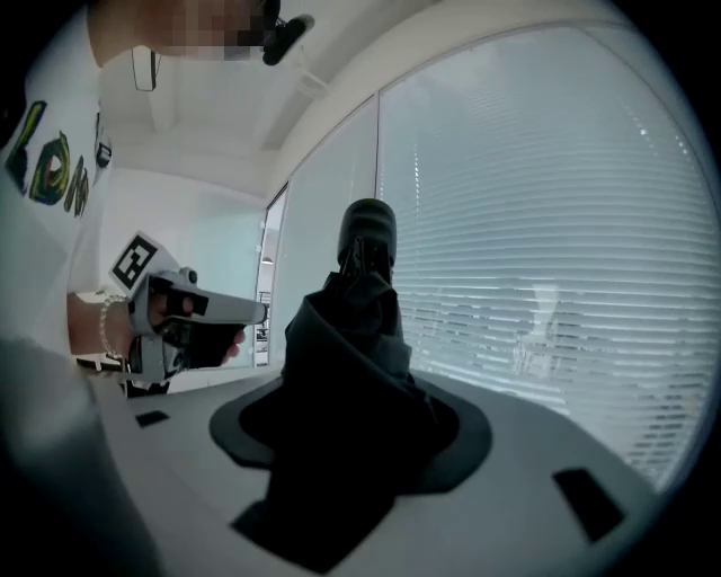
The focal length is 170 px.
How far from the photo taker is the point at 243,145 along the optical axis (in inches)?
73.90

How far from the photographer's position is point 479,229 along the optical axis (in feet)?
1.20

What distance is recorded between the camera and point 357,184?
71.8 cm

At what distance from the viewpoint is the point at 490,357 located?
0.33m

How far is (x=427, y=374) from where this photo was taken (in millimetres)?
434

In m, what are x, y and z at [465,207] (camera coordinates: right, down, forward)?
(0.284, -0.211, 0.389)

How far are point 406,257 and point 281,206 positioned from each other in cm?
203.6

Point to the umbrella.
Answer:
(348, 337)

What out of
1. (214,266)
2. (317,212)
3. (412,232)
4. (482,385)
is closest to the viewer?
(482,385)

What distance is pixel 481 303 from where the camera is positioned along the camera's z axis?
355 mm

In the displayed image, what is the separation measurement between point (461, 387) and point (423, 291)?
0.919 ft

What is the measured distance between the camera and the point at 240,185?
1935 mm

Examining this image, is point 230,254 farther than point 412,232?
Yes

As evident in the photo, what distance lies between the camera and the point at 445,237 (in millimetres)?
432

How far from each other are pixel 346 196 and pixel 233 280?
2061 mm

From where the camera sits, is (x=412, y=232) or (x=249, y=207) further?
(x=249, y=207)

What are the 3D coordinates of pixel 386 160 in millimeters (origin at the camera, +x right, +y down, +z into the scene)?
(111, -518, 600)

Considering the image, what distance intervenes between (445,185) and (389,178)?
0.24m
